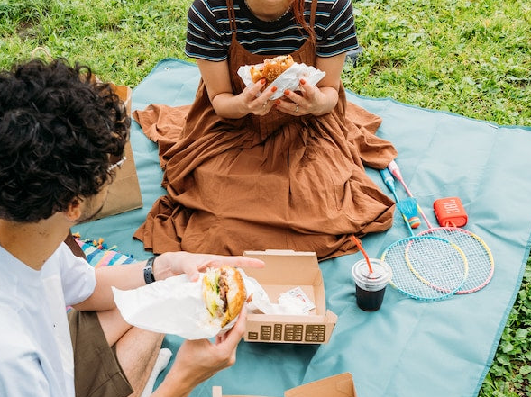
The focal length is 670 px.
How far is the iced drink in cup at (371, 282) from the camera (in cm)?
315.2
